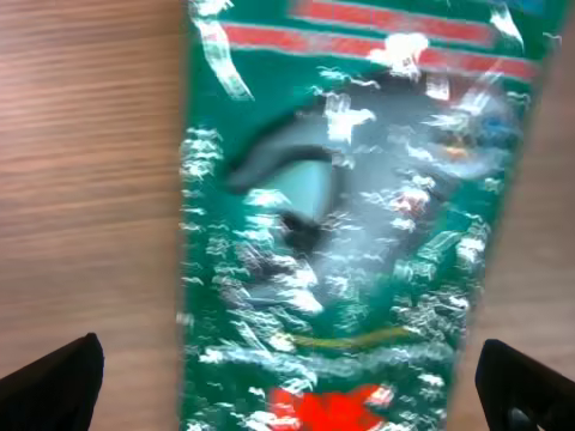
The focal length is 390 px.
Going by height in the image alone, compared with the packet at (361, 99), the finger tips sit lower.
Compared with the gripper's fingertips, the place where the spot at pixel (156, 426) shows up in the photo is lower.
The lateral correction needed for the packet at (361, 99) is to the right.
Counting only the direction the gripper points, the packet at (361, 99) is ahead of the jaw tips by 7.0 cm.
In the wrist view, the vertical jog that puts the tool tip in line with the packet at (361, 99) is 5.1 cm up.
